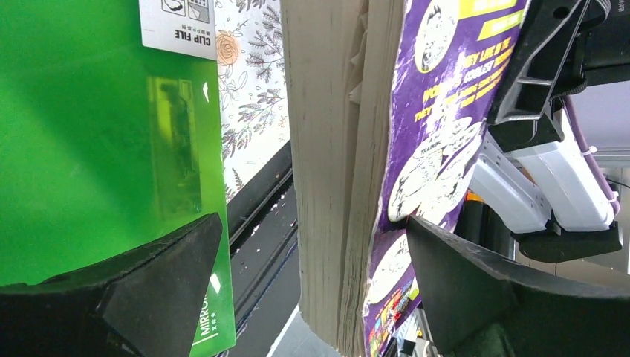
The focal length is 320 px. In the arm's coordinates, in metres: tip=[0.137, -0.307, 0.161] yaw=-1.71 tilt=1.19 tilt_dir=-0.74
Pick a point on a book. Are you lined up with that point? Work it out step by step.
Book: pixel (397, 67)
Going straight down, the gripper lands at: (311, 222)
Error right in the picture ≈ -0.041 m, after correcting for the viewing angle (in raw pixels, the point is right of the landing spot)
Error up in the picture ≈ 0.049 m
Picture right, in the arm's axes = (cos(yaw), sin(yaw)) = (cos(-1.71), sin(-1.71)) = (-0.139, -0.990)
Picture up, in the arm's axes = (-sin(yaw), cos(yaw)) = (0.990, -0.139)
Move = error right × picture right + error up × picture up = -0.041 × (-0.139, -0.990) + 0.049 × (0.990, -0.139) = (0.054, 0.034) m
Target = tip + move = (0.137, -0.307) + (0.054, 0.034) = (0.191, -0.273) m
Length of the move = √(0.054² + 0.034²) = 0.064 m
Lined up (within 0.02 m)? 0.064 ≥ 0.02, so no
